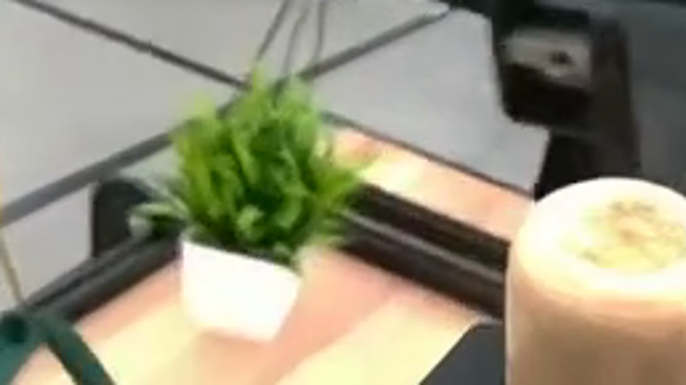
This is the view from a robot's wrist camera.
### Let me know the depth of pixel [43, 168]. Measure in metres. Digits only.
2.345

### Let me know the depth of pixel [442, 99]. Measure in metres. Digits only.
3.056

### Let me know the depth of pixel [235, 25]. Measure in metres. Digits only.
3.405

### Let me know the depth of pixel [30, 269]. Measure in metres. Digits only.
1.974

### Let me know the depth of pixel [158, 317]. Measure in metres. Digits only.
0.554

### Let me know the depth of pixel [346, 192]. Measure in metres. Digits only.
0.500

